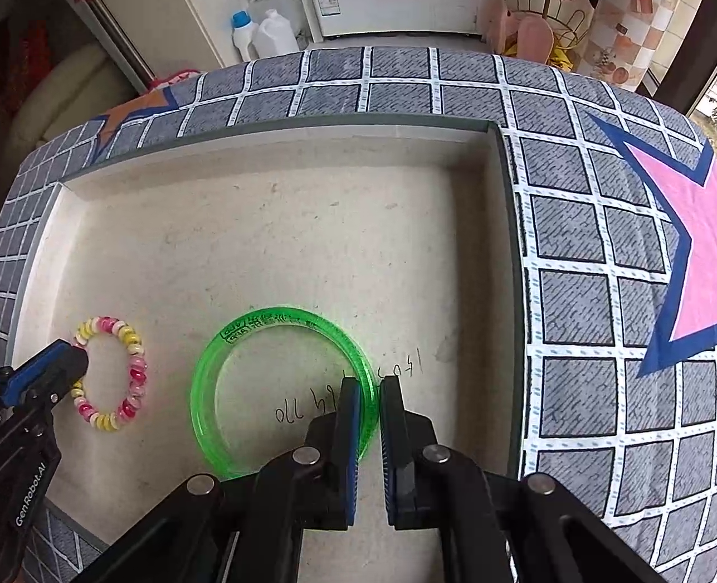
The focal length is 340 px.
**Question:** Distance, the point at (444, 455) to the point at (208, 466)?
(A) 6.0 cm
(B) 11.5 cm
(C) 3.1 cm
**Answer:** (B) 11.5 cm

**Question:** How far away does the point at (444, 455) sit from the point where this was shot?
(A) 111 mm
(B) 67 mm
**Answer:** (B) 67 mm

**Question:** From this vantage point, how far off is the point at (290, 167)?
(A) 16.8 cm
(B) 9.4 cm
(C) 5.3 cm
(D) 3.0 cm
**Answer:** (A) 16.8 cm

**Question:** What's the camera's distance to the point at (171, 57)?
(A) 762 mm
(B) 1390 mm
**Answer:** (A) 762 mm

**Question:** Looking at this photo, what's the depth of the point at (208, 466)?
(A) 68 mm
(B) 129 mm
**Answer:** (B) 129 mm

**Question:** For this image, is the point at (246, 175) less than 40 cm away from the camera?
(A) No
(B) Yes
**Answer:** (B) Yes

